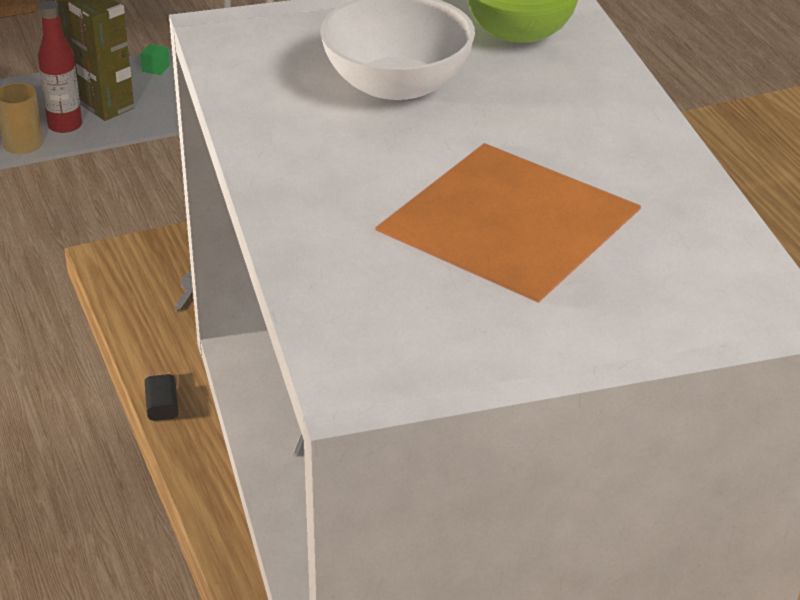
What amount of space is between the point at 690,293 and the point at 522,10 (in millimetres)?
255

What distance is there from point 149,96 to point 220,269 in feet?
5.89

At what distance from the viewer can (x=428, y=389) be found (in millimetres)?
813

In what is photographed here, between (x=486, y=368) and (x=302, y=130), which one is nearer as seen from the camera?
(x=486, y=368)

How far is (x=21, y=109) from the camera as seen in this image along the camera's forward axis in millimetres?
2757

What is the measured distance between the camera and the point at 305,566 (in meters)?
1.08

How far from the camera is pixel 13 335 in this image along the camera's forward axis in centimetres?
244.3

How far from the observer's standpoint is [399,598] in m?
0.87

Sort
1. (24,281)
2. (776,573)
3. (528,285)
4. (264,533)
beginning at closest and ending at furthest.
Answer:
1. (528,285)
2. (776,573)
3. (264,533)
4. (24,281)

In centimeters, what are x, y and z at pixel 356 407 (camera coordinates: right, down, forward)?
(-2.1, 5.2, 80.3)

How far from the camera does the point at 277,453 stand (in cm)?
116.4

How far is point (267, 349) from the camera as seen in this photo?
1253mm

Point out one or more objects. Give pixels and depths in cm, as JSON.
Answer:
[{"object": "tile", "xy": [509, 221], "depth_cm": 92.1}]

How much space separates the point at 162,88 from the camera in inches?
117.36

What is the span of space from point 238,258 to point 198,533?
214 millimetres

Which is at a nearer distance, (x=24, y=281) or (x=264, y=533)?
(x=264, y=533)

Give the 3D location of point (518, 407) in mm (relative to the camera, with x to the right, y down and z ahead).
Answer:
(58, 52, 806)

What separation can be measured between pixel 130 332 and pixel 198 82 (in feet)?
1.03
